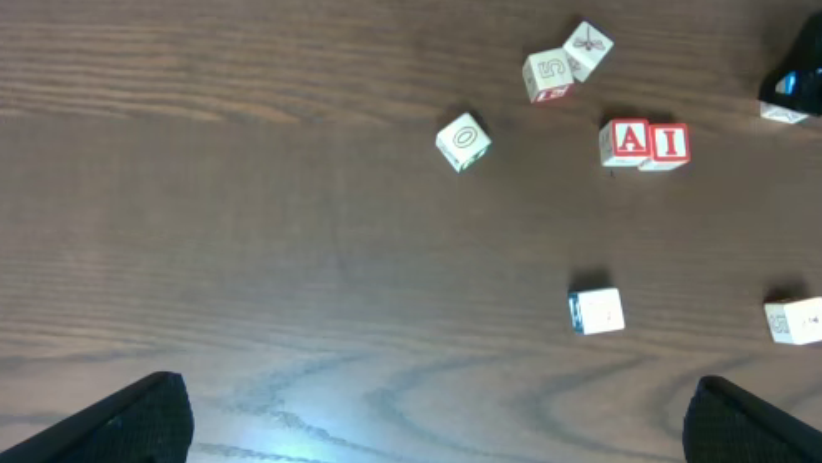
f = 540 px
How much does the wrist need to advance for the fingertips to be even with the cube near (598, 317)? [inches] 9.8in
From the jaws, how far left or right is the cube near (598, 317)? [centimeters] 12.0cm to the right
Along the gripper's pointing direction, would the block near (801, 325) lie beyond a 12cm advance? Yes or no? yes
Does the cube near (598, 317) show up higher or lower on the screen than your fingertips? higher
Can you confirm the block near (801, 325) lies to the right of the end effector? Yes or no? yes
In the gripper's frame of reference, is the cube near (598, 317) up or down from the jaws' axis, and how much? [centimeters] 17.0cm down
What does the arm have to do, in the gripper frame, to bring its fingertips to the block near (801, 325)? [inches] 10.8in to the right / 7.1in down / 9.8in forward
